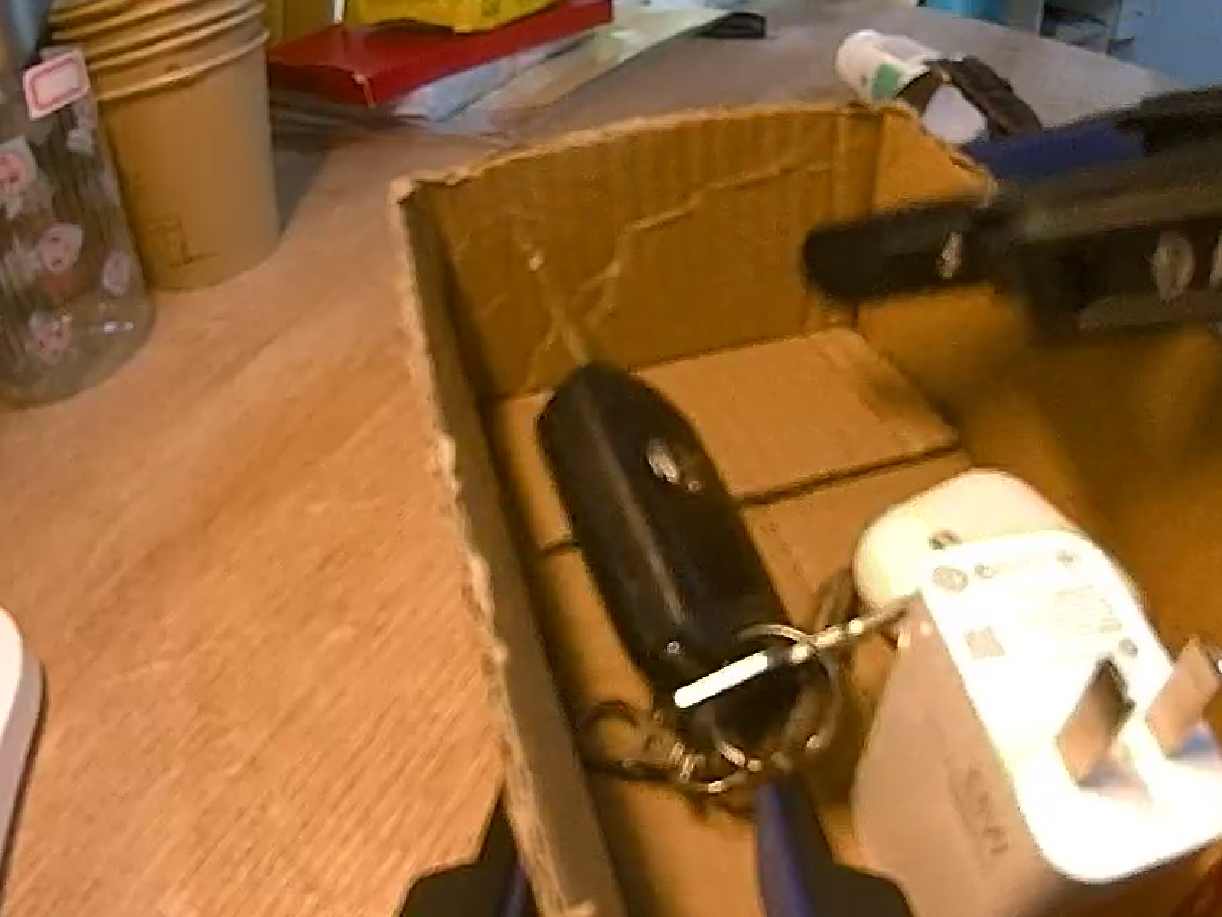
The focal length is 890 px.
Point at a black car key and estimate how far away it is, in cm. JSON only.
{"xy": [679, 571], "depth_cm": 13.9}
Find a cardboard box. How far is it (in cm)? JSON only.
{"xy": [647, 246], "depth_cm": 20.1}
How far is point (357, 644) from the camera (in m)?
0.171
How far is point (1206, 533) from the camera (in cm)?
13.5
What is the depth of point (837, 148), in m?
0.196
